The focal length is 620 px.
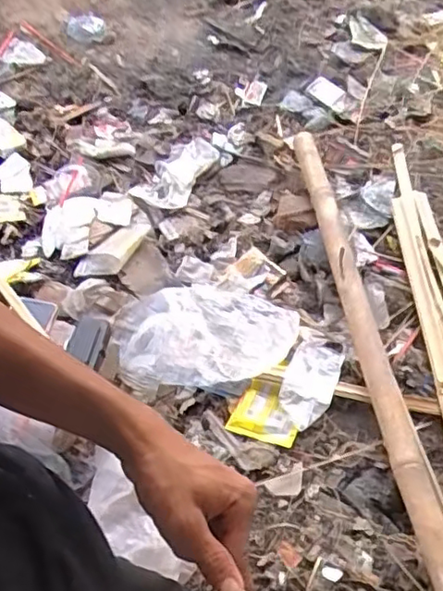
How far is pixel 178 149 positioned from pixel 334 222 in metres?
0.381

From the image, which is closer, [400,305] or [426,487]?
[426,487]

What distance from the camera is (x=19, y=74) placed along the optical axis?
1.440 metres

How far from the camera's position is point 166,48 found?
1.453 m

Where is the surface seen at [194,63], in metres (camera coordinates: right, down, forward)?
(-0.056, -0.503, 1.427)

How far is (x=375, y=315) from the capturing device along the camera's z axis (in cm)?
97.4

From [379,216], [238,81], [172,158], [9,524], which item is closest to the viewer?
[9,524]

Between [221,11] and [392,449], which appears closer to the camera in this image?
[392,449]

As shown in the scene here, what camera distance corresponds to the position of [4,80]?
141.9 cm

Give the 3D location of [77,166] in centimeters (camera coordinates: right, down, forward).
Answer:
(-27.3, -24.3, 123.8)

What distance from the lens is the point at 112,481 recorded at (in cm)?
82.5

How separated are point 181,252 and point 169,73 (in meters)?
0.499

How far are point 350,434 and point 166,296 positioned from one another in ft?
1.184

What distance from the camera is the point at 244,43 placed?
4.751 ft

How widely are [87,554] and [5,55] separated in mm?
1307

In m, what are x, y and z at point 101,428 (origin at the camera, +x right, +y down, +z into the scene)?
(-0.089, 0.099, 0.460)

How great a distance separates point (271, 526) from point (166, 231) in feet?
1.888

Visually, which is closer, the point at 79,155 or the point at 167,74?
the point at 79,155

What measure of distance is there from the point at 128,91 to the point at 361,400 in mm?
871

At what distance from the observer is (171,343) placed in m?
0.977

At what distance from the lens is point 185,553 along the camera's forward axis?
0.445 meters

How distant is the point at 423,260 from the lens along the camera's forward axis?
104.7cm

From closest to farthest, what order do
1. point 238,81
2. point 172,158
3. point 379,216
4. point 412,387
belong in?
1. point 412,387
2. point 379,216
3. point 172,158
4. point 238,81
